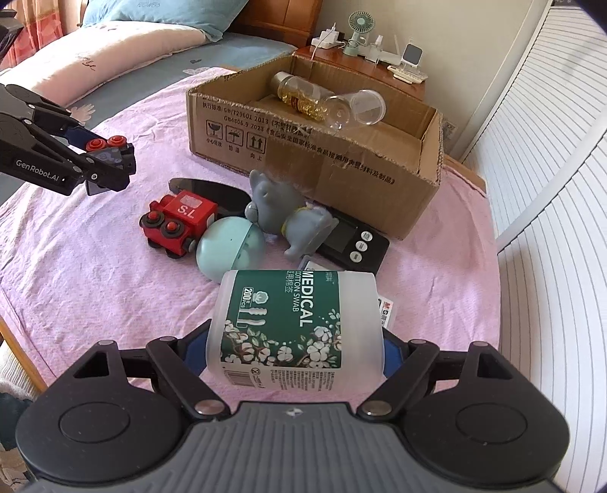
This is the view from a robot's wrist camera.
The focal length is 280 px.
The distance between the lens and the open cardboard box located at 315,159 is 233 mm.
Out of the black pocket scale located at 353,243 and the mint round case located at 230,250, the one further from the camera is the black pocket scale.
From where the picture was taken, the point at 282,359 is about 109 mm away.
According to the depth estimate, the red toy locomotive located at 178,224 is 198 mm from the camera.
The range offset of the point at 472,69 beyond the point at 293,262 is 599 mm.
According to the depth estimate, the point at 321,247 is 238 mm from the camera.
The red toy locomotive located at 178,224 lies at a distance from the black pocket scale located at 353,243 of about 147 mm.
